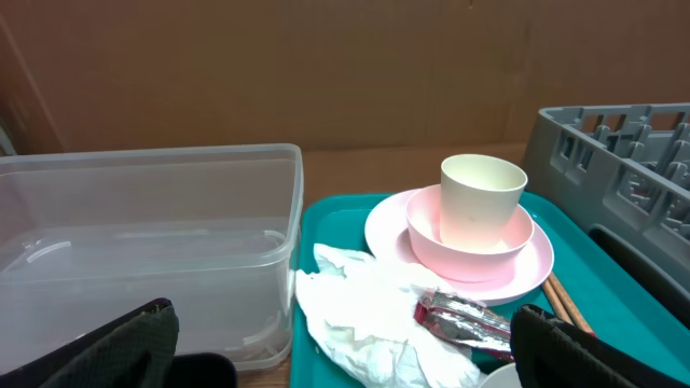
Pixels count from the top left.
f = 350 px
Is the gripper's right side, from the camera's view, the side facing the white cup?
yes

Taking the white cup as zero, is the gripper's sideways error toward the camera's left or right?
left

